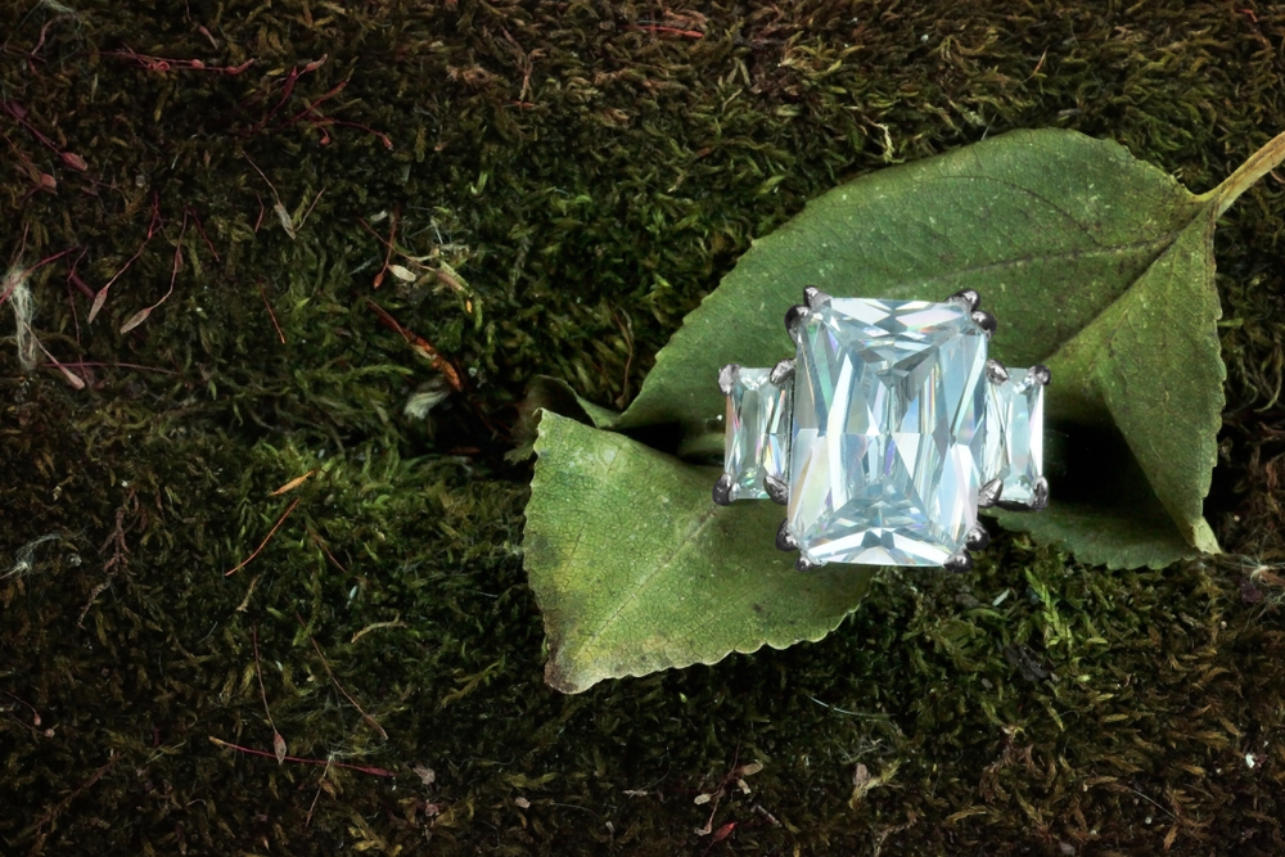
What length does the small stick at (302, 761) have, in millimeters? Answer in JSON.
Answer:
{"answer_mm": 13}
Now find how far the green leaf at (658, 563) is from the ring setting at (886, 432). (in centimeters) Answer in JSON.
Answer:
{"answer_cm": 2}
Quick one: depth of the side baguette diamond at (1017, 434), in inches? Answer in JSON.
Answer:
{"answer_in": 4}
